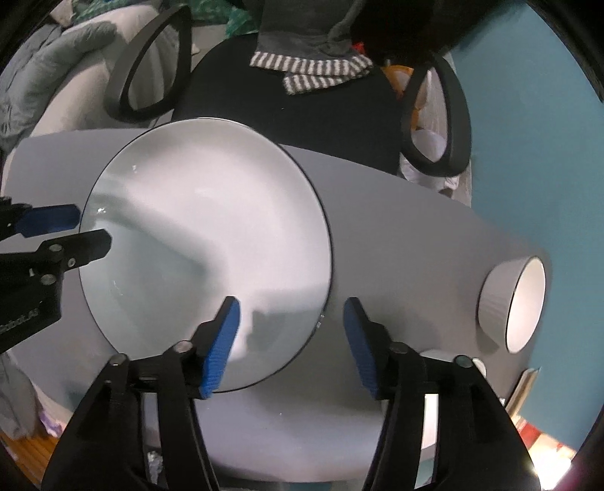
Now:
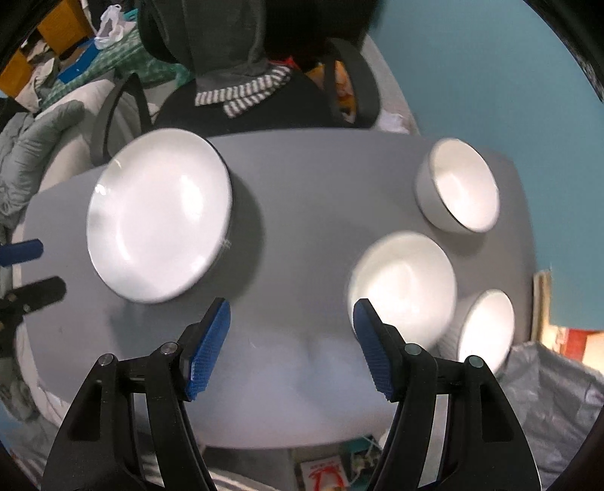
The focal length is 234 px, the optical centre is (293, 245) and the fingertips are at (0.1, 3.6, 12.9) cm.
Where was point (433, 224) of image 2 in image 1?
[480, 326]
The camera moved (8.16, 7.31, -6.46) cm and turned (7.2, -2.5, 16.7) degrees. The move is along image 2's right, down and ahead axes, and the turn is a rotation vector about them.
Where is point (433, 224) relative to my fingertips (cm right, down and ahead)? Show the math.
In image 1: (480, 326)
Lens distortion: too large to triangulate
Estimated depth: about 23.8 cm
Right of the camera: about 16.5 cm
Down from the camera: about -2.4 cm
From the fingertips = (right, down, depth) - fingertips = (16.5, -2.4, 23.8) - (0.1, 3.6, 12.9) = (16.4, -6.0, 10.9) cm
Is that point where the fingertips would close? no
